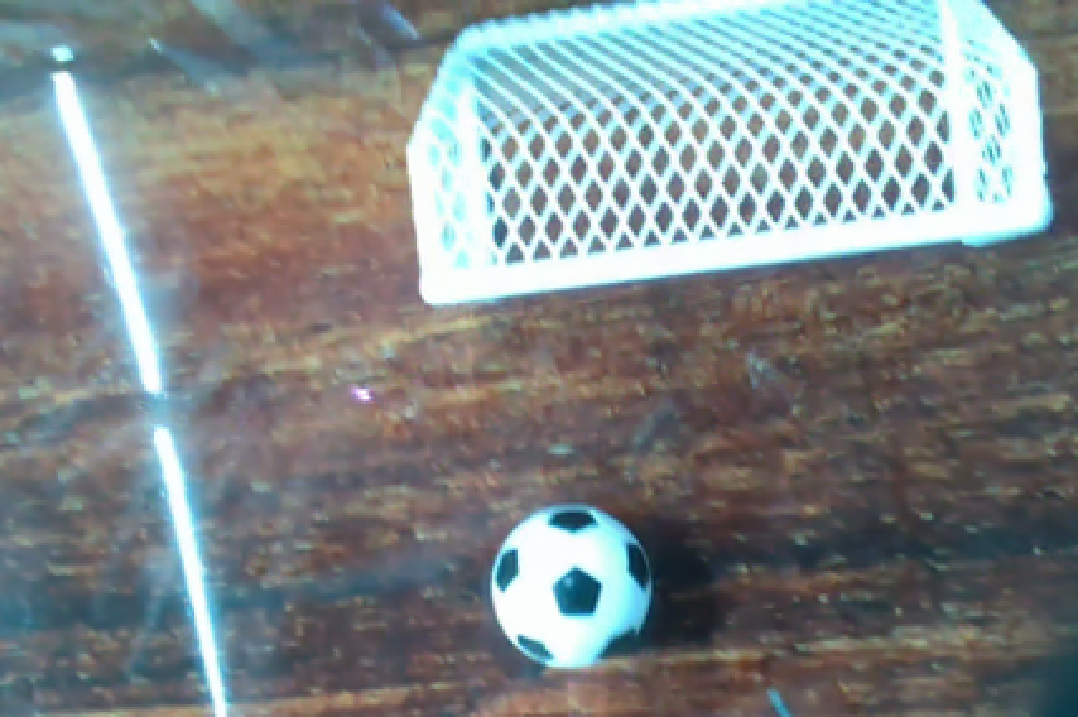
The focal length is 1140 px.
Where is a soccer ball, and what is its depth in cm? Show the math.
Pixel: (574, 581)
Opposite edges: (515, 643), (627, 531)
Apparent size = √((627 - 515)² + (643 - 531)²) = 158 px
Actual size ≈ 3.6 cm
Distance = focal length × actual size / apparent size = 1140 × 3.6 / 158 = 26.0 cm
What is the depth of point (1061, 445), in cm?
26.1
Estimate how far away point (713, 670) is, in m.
0.28
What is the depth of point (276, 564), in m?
0.28
